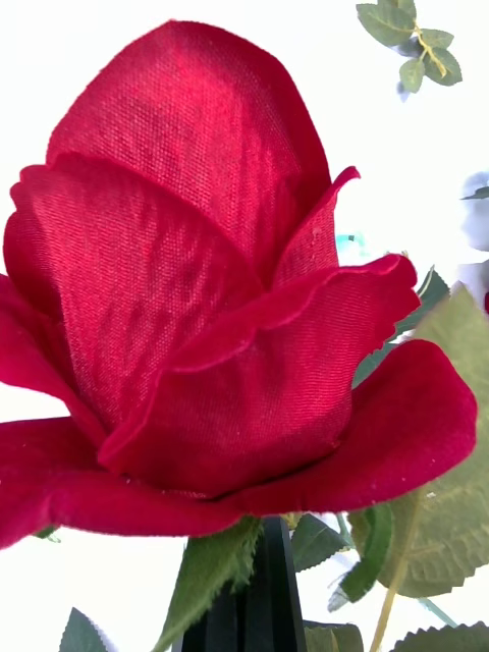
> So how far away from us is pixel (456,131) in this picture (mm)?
383 mm
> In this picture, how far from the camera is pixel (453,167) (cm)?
37 cm
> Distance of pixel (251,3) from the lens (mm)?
361 mm
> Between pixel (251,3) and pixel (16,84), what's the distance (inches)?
9 in
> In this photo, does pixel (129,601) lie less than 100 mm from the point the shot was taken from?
no
